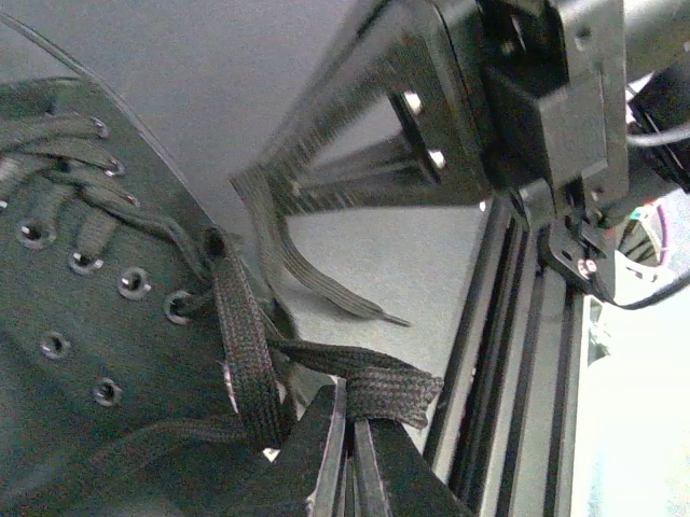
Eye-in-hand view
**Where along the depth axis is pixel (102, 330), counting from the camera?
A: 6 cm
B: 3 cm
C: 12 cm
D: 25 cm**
C

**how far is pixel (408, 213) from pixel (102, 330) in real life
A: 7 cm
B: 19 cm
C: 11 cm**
B

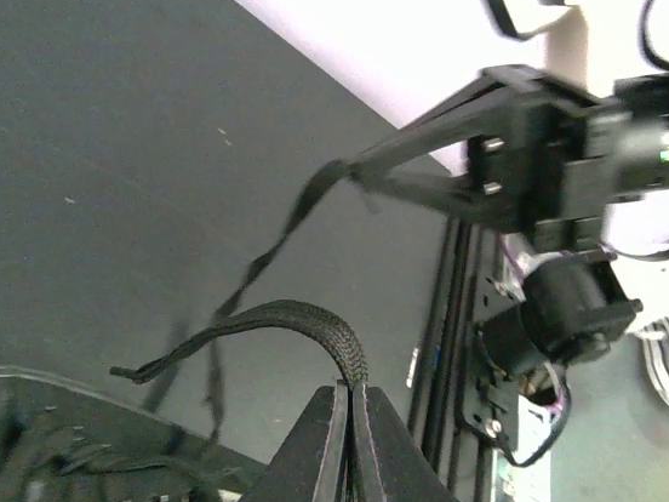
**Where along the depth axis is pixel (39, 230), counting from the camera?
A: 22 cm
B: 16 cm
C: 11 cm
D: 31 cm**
D

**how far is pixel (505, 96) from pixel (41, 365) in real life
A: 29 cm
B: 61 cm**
A

